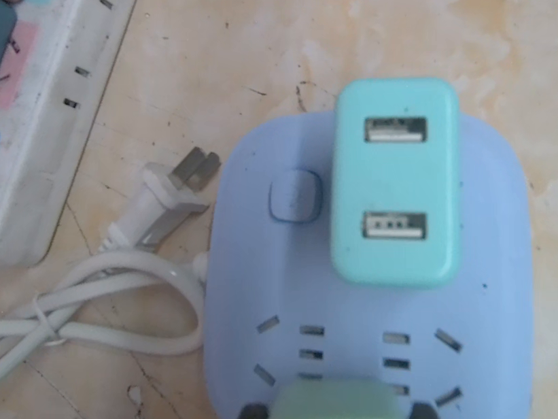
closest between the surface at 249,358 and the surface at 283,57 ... surface at 249,358
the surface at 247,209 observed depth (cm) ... 14.1
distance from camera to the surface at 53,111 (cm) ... 19.3
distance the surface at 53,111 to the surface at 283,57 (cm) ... 9.3
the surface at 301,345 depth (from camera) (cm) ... 13.1
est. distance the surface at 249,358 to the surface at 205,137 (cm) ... 9.1
